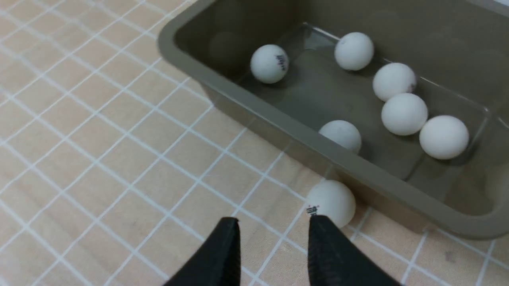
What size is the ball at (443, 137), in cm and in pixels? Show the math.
Actual span ≈ 3.9 cm
Edge pixels: (443, 115), (443, 159)
Span in pixels = 159 - 115 = 44 px
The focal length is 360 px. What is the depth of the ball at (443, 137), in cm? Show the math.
Depth = focal length × actual span / span in pixels = 360 × 3.9 / 44 = 31.9 cm
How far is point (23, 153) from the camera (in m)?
0.358
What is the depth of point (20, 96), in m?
0.398
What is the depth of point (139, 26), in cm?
45.9
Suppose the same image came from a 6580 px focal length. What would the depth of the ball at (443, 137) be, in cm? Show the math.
Depth = focal length × actual span / span in pixels = 6580 × 3.9 / 44 = 583.2 cm
